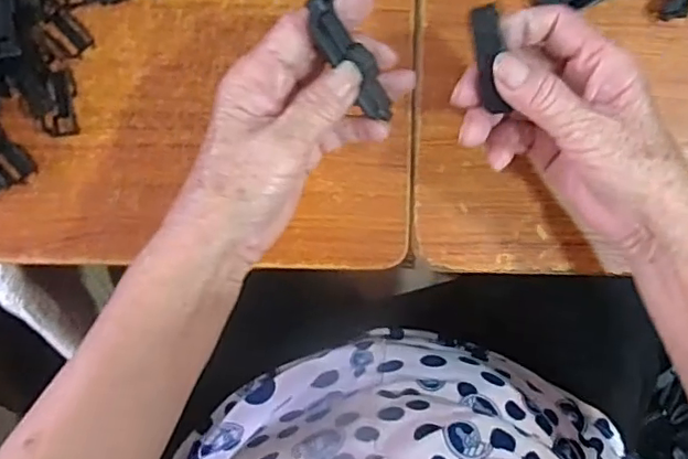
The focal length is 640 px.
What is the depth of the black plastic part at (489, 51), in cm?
30.3
